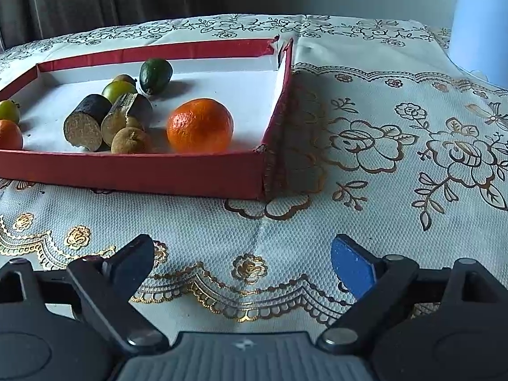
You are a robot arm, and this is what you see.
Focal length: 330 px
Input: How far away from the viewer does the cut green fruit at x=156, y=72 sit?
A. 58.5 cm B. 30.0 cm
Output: B.
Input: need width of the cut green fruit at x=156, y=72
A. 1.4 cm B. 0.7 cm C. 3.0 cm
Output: C.
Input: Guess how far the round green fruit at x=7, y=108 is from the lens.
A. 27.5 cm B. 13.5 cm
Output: A.
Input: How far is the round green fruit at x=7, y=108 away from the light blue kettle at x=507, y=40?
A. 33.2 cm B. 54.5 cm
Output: B.
